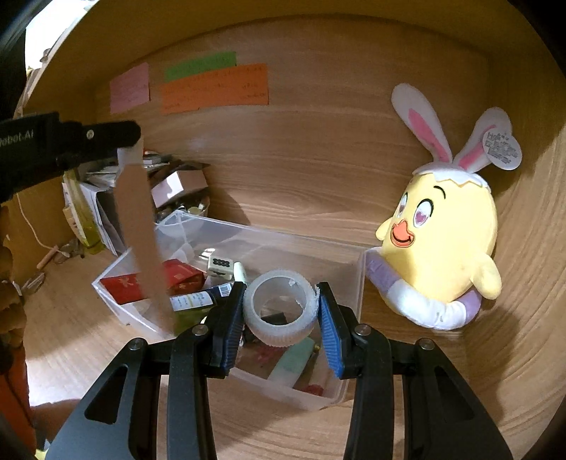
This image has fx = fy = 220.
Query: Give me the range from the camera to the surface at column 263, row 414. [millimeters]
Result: 148 mm.
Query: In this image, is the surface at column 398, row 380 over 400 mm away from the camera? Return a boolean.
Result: False
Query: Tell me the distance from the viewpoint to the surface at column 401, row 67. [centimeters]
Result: 18.1 cm.
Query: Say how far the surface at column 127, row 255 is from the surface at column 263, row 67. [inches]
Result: 11.9 in.
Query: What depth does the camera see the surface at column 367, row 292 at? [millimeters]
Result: 266 mm.
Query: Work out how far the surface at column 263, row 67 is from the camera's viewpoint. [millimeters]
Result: 237 mm.
